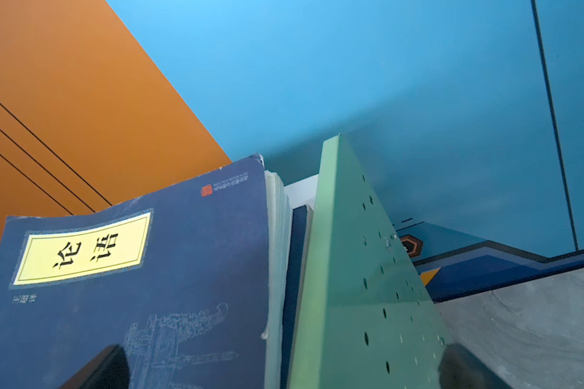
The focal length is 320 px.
- In the camera's view, should the gripper head right or left to get from the yellow label located at (60, 254) to the blue book located at (158, 274)?
- right
- To crop the blue book located at (158, 274) out of this picture while leaving the yellow label located at (60, 254) in, which edge, left or right, should the crop come from?
- right
